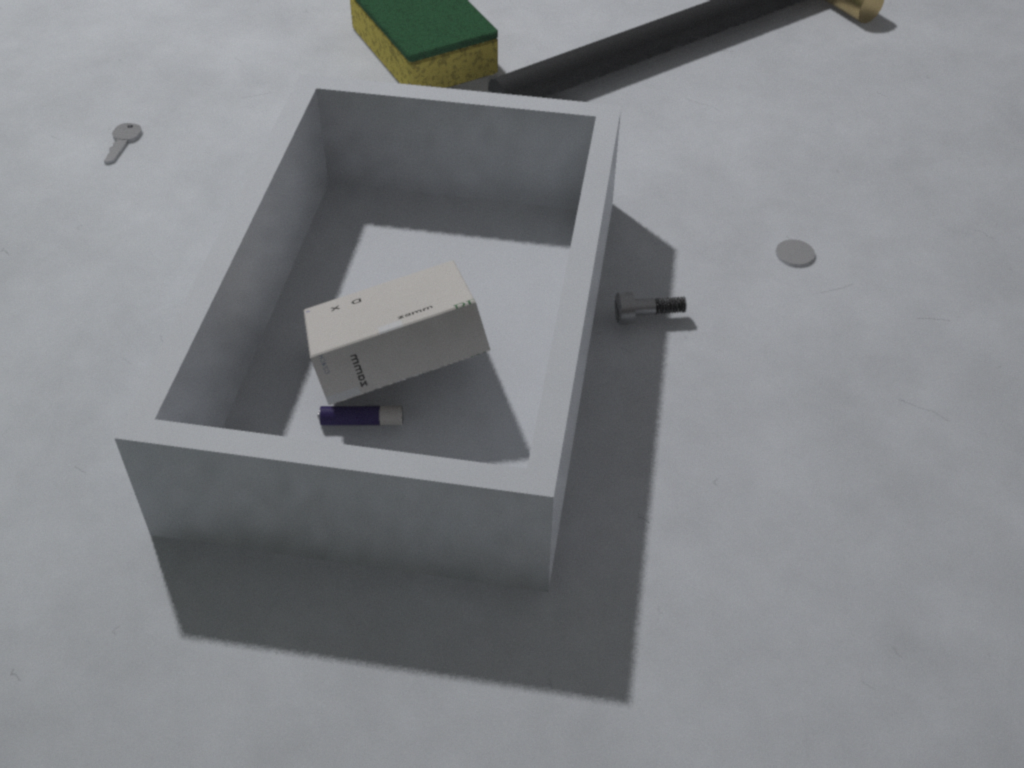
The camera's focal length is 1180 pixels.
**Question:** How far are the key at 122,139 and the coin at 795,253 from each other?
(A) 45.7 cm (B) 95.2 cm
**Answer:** (A) 45.7 cm

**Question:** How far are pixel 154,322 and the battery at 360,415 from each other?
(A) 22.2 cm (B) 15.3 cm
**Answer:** (B) 15.3 cm

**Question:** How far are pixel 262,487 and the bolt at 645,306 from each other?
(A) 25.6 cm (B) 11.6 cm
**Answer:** (A) 25.6 cm

